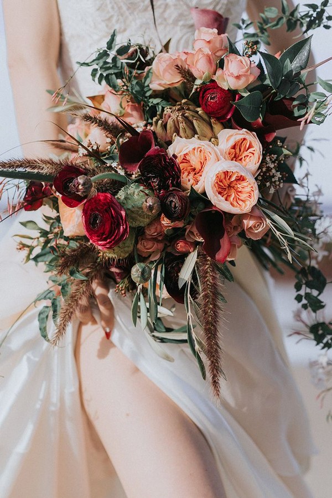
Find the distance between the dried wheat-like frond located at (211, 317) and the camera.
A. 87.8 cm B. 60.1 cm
A. 87.8 cm
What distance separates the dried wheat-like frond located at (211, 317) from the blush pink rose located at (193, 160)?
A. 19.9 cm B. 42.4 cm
A. 19.9 cm
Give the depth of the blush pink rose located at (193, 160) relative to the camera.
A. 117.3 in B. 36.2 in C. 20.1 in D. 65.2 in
B. 36.2 in
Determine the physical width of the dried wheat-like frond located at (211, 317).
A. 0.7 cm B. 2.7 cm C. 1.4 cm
B. 2.7 cm
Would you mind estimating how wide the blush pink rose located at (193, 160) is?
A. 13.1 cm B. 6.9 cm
B. 6.9 cm
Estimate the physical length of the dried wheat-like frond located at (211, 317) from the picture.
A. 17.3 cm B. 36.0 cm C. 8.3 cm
A. 17.3 cm
